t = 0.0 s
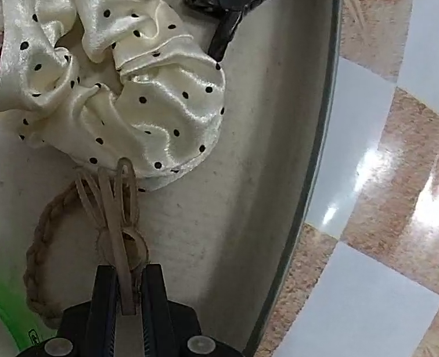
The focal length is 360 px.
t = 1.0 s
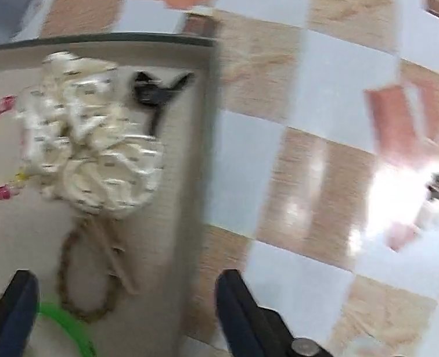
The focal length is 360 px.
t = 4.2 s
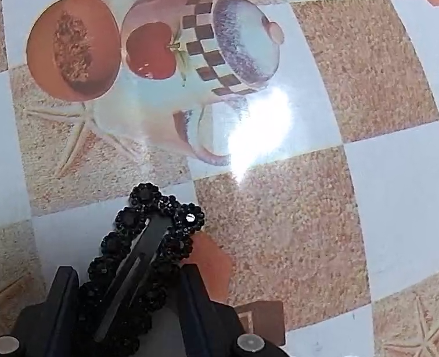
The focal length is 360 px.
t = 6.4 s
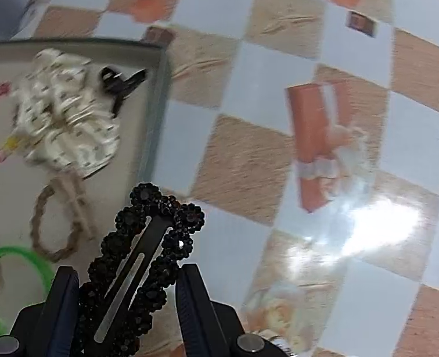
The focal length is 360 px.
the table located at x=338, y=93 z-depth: 26.3 centimetres
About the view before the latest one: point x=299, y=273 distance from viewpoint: 13.5 centimetres
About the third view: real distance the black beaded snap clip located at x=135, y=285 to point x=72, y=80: 8.5 centimetres
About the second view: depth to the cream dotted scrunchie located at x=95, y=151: 18.7 centimetres
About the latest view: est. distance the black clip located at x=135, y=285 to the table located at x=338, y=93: 21.9 centimetres
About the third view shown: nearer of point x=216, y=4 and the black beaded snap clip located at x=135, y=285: the black beaded snap clip located at x=135, y=285
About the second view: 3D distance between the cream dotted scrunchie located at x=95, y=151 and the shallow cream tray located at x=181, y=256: 7.5 centimetres
